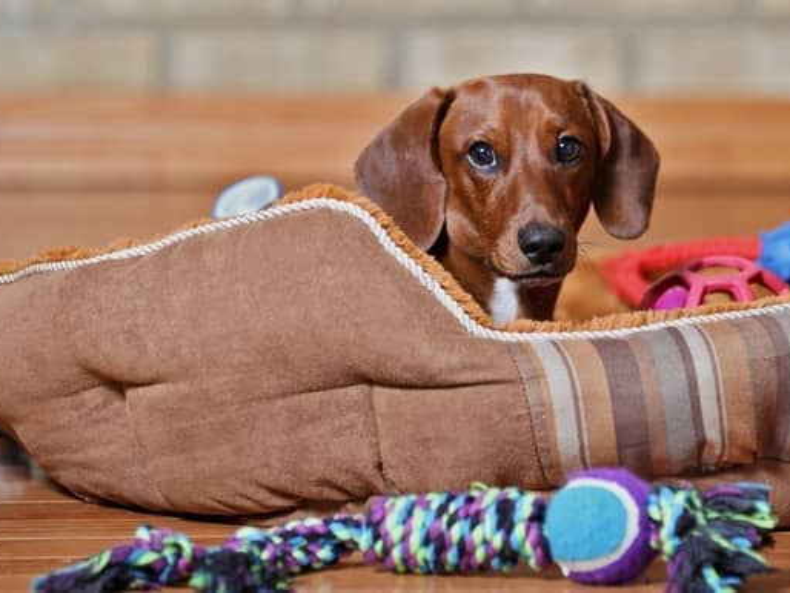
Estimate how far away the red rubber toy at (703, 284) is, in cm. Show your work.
Endpoints: (639, 305), (788, 288)
Actual span ≈ 9.0 cm
Span in pixels = sqrt((788 - 639)^2 + (305 - 288)^2) = 150 px
Focal length ≈ 3320 px
Distance = focal length * actual span / span in pixels = 3320 * 9.0 / 150 = 199.2 cm
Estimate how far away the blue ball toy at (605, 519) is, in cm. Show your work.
Endpoints: (598, 468), (598, 585)
Actual span ≈ 5.8 cm
Span in pixels = 585 - 468 = 117 px
Distance = focal length * actual span / span in pixels = 3320 * 5.8 / 117 = 164.6 cm
